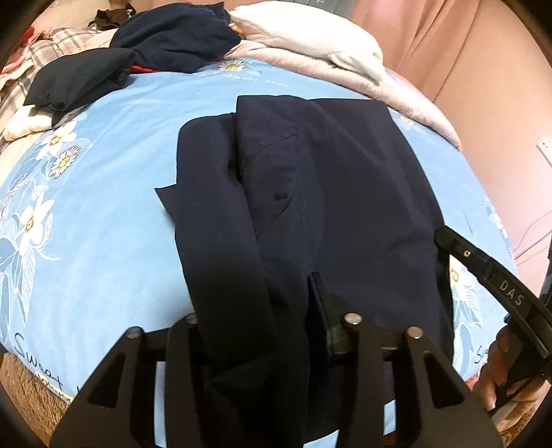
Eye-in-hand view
Prompt: Is point (450,206) nearer to the point the photo was taken from than point (335,67)? Reply YES or NO.
Response: YES

Prompt: Using depth, how far is point (450,206) from point (335,67) in centimetres?
Response: 54.9 cm

Prompt: Is point (452,156) more distant from the camera than 30 cm? Reply YES or NO.
Response: YES

Prompt: What is the true 3D distance from point (292,72) to point (214,103) in centimetres?
Response: 35.8 cm

